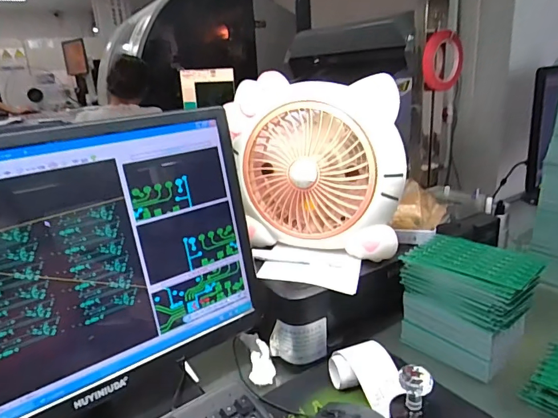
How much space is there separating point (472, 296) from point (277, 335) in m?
0.252

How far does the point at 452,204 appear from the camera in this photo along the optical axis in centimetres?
79.0

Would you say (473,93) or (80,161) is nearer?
(80,161)

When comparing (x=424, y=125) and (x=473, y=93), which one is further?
(x=473, y=93)

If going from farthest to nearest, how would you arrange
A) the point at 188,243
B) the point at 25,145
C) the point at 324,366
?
the point at 324,366
the point at 188,243
the point at 25,145

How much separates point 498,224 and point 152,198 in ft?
1.996

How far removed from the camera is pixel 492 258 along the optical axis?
0.534 m

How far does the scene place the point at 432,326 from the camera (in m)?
0.567

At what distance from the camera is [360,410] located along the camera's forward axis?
0.462 metres

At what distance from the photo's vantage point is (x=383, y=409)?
1.568ft

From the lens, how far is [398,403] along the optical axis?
0.471 meters

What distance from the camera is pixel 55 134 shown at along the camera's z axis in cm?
41.2

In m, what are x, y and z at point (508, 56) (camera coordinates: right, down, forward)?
(0.832, -0.554, 1.506)

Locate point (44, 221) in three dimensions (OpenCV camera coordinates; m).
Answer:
(-0.232, 0.012, 0.410)

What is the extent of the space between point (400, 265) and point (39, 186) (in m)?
0.827

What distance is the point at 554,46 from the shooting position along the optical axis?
4.827 feet

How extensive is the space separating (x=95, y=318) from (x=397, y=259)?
39.0cm

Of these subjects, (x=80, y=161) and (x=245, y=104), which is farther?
(x=245, y=104)

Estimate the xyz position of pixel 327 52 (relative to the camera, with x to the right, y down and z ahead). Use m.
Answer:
(0.273, -0.880, 2.323)

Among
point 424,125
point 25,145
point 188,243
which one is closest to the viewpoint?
point 25,145

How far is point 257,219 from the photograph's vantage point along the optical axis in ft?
2.065

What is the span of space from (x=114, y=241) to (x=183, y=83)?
226.2 cm

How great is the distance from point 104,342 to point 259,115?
0.449 metres
